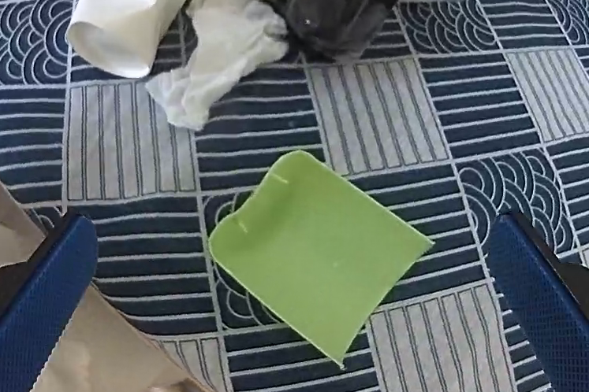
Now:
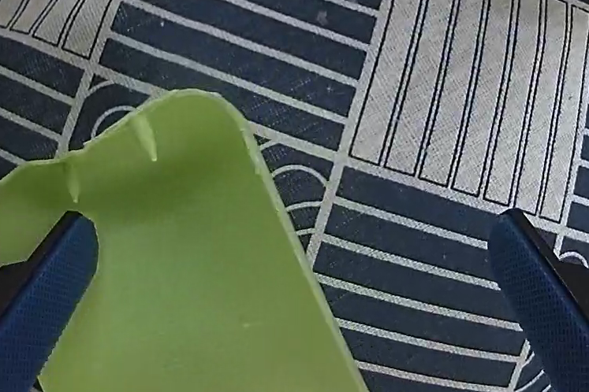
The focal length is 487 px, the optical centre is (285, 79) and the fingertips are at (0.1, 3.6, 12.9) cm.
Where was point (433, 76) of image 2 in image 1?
[352, 126]
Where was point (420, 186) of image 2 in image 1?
[373, 174]
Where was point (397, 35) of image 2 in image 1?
[327, 116]
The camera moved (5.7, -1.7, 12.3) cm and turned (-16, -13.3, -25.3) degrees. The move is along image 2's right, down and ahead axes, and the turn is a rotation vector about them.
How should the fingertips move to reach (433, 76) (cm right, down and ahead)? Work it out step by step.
Same point in image 1: (352, 126)
Lens distortion: small
Corrected for the turn = (352, 126) rotated by (16, 13.3, 25.3) degrees = (472, 43)
Parallax in x = 472 - 433 = 39 px
Pixels from centre = 472 - 285 = 187 px
Depth = (focal length * move right - pixels from centre * move ahead) / parallax = (487 * 5.7 - 187 * 12.3) / 39 = (2775.9 - 2300.1) / 39 = 475.8 / 39 = 12.2 cm
Right of the camera: about 3.9 cm
Down from the camera: about -0.1 cm
From the fingertips = (right, down, depth) - fingertips = (3.9, -0.1, 12.2) - (0.1, 3.6, 12.9) = (3.8, -3.7, -0.7) cm
Would closing now pinch that exact spot? no
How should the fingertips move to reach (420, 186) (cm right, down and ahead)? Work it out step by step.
Same point in image 1: (373, 174)
Lens distortion: small
Corrected for the turn = (373, 174) rotated by (16, 13.3, 25.3) degrees = (468, 97)
Parallax in y = 97 - 186 = -89 px
Pixels from centre = 97 - 79 = 18 px
Depth = (focal length * move down - pixels from centre * move ahead) / parallax = (487 * (-1.7) - 18 * 12.3) / (-89) = (-827.9 - 221.4) / (-89) = -1049.3 / (-89) = 11.8 cm
Right of the camera: about 3.4 cm
Down from the camera: about 2.7 cm
From the fingertips = (right, down, depth) - fingertips = (3.4, 2.7, 11.8) - (0.1, 3.6, 12.9) = (3.3, -0.9, -1.1) cm
Would closing now pinch that exact spot? maybe
